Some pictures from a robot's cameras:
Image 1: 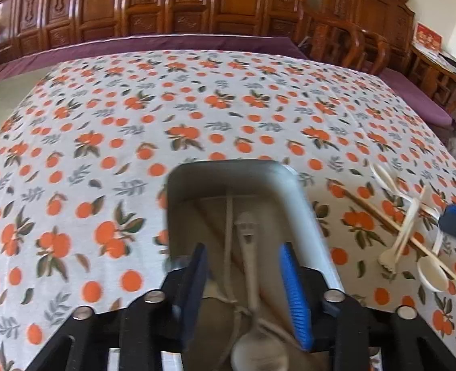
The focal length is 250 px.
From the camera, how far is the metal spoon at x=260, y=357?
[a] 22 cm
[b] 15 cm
b
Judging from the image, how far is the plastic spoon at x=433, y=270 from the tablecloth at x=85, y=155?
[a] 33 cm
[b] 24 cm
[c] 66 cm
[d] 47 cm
d
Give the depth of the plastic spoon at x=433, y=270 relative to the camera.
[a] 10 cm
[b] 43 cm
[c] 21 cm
c
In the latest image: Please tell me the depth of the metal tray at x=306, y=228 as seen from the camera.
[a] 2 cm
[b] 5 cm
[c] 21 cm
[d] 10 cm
c
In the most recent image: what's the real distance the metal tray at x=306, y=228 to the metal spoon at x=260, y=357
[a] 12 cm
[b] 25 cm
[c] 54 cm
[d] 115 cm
a
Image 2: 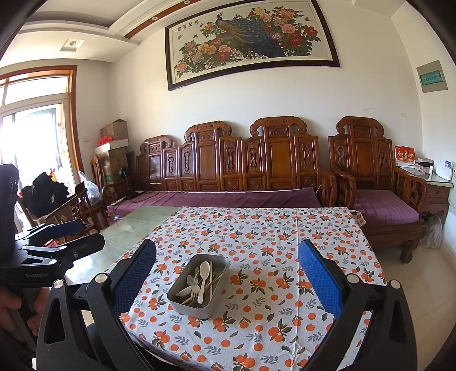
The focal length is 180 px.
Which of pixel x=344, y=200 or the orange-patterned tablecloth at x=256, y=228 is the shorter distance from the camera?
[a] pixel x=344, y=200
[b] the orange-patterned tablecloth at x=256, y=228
b
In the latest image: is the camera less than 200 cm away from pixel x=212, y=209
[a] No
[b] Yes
b
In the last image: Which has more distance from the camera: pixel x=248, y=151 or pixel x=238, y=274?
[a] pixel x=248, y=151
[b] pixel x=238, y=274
a
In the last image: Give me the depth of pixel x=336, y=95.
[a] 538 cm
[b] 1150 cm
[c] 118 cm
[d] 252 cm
c
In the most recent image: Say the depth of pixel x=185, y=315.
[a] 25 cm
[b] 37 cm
b
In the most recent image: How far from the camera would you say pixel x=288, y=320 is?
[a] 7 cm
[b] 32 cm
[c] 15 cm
b
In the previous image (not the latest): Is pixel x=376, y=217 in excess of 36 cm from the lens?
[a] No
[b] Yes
a
